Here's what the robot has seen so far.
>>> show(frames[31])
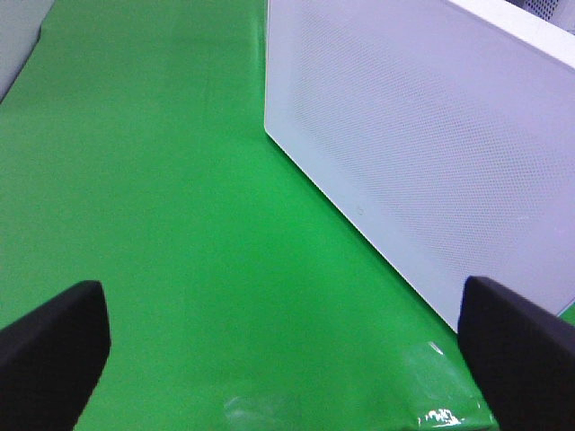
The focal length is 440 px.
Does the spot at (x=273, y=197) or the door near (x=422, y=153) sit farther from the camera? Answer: The spot at (x=273, y=197)
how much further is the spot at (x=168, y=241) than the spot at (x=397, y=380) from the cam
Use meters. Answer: 0.084 m
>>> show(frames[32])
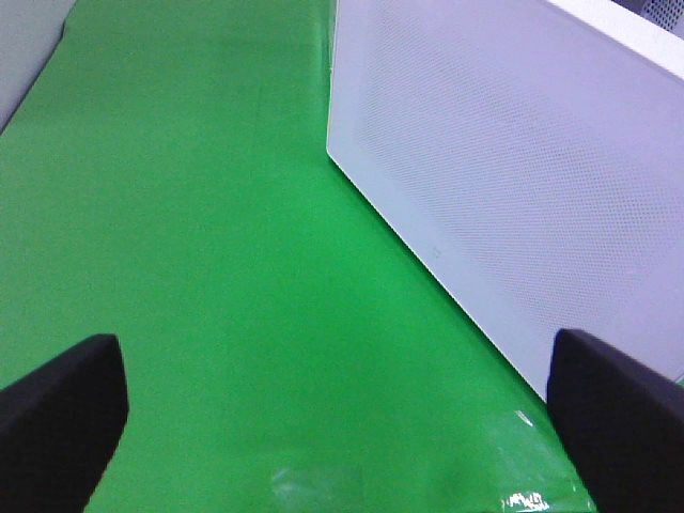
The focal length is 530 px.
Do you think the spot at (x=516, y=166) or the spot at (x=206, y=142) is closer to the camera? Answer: The spot at (x=516, y=166)
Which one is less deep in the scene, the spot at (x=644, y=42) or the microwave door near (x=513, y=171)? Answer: The spot at (x=644, y=42)
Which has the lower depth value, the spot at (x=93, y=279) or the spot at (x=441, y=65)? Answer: The spot at (x=441, y=65)
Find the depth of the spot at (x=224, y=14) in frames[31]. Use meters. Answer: 0.776 m
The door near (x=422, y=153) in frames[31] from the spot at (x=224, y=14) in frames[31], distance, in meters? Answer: 0.561 m
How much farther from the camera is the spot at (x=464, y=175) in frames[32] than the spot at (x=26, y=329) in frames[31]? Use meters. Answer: 0.278 m
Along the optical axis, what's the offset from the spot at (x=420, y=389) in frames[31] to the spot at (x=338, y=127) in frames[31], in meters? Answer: 0.063 m
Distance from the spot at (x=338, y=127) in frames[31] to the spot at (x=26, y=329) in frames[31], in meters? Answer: 0.359 m
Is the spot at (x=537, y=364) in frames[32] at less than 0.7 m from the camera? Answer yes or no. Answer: Yes
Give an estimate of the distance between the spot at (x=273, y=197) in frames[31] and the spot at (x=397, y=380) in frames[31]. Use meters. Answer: 0.223 m
